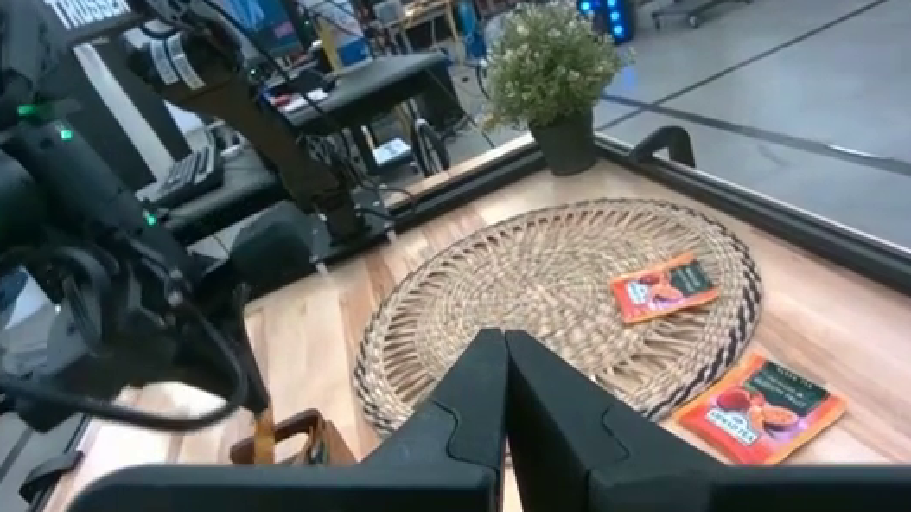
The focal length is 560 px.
To place the plant at the orange tea sachet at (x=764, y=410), the robot would have to move it horizontally to the right in the image.
the plant is the destination; in depth from the camera, the orange tea sachet goes farther
The vertical direction in the picture that takes the orange tea sachet to the plant is up.
